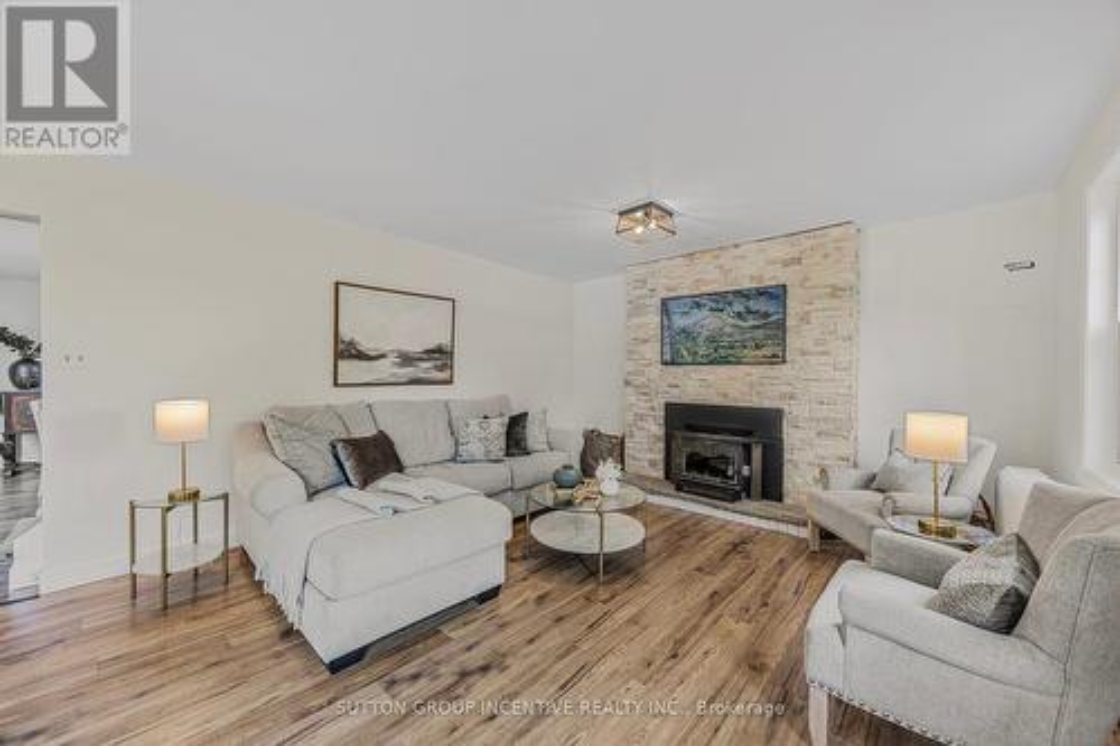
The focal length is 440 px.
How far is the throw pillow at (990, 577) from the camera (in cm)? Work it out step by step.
Endpoints: (1014, 533), (968, 625)
Real span ~ 30.2 cm
Span in the image = sqrt((1014 - 968)**2 + (625 - 533)**2) = 103 px
Depth = focal length * real span / span in the image = 440 * 30.2 / 103 = 129.0 cm
